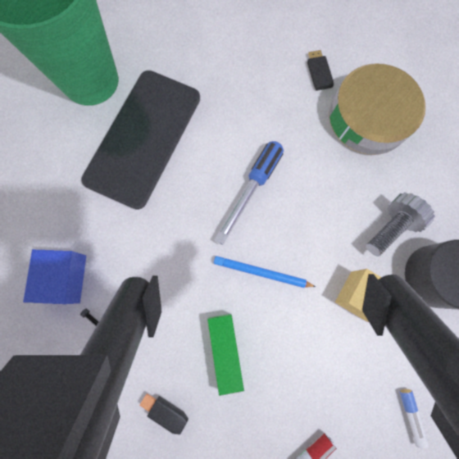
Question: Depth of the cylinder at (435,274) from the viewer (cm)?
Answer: 26.8 cm

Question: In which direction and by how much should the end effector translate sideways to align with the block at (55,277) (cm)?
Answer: 15.8 cm left

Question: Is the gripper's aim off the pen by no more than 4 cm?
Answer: No

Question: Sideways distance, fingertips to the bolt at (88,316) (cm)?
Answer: 13.8 cm left

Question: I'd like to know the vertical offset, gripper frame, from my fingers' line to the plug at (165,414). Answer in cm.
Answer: 18.1 cm down

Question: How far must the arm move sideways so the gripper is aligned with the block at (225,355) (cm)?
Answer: 1.5 cm left

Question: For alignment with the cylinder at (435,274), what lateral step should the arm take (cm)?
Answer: 16.1 cm right

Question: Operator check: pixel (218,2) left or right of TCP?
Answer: Left

